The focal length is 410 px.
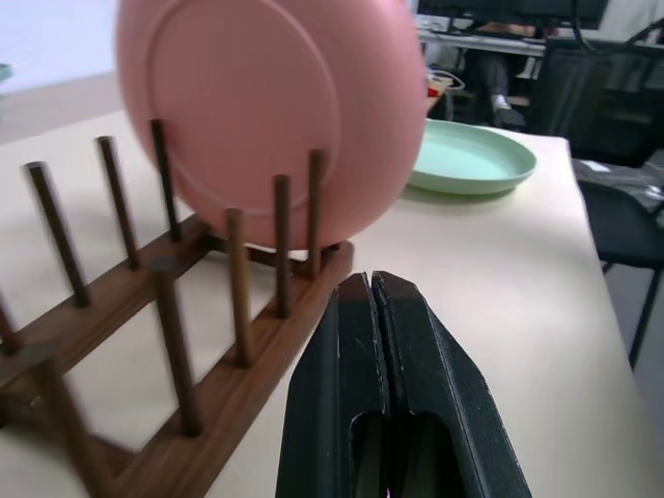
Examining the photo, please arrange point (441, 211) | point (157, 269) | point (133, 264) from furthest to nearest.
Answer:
point (441, 211)
point (133, 264)
point (157, 269)

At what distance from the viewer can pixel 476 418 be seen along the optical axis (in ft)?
0.200

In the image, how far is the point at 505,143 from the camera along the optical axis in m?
0.498

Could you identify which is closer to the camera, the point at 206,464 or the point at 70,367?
the point at 206,464

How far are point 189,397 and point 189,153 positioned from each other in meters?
0.149

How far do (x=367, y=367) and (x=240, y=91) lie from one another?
18.2 cm

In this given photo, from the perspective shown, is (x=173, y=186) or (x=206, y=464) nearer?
(x=206, y=464)

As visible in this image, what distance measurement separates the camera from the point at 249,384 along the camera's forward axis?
17.9 cm

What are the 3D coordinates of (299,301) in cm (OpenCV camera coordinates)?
(-1.8, 2.7, 22.6)

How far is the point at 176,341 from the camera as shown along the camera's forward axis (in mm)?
128

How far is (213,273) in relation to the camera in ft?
0.890

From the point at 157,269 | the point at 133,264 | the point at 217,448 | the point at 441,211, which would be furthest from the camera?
the point at 441,211

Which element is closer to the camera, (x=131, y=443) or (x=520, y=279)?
(x=131, y=443)

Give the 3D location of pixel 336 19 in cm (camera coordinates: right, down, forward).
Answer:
(0.2, -10.0, 17.5)

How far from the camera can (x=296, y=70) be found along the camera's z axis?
19.0cm

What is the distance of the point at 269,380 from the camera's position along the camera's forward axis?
7.35 inches

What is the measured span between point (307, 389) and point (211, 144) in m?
0.196

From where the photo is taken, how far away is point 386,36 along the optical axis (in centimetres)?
17.9

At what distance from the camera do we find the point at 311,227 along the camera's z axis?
0.732 ft

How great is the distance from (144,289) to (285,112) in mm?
131

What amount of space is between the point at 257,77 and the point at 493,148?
1.276 ft

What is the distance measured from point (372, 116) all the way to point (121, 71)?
148mm

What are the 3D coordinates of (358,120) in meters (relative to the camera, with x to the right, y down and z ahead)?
(0.013, -0.063, 0.195)
